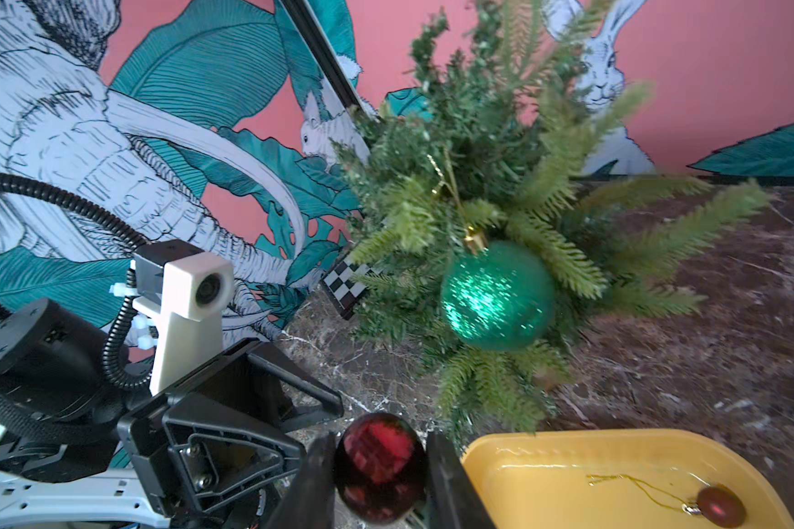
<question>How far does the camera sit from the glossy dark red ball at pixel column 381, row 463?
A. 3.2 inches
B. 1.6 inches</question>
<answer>A</answer>
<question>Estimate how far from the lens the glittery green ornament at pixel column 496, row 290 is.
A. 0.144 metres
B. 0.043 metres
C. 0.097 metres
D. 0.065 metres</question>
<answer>A</answer>
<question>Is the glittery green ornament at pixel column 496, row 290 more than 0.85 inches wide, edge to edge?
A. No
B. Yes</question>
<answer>B</answer>
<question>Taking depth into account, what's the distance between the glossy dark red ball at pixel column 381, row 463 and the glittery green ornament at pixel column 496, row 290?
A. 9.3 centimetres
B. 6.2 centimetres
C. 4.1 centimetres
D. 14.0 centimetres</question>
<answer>A</answer>
